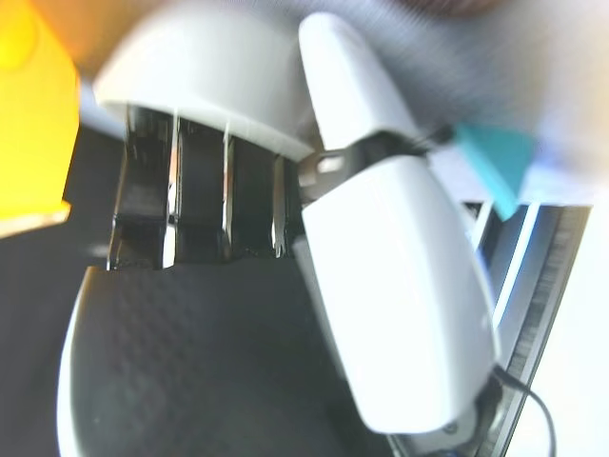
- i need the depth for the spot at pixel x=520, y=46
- approximately 96 millimeters
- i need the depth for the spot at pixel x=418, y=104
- approximately 151 millimeters
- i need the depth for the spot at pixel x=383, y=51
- approximately 118 millimeters
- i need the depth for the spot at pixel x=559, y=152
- approximately 156 millimeters
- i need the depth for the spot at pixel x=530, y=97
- approximately 120 millimeters
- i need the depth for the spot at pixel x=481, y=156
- approximately 152 millimeters
